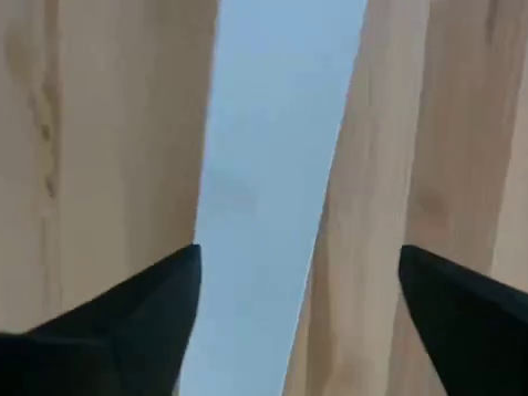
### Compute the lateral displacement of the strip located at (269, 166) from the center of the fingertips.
I need to move sideways to line up with the strip, and the move is 0.011 metres to the left.

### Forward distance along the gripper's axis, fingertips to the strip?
The forward offset of the strip from the gripper's fingertips along the approach axis is 0.071 metres.

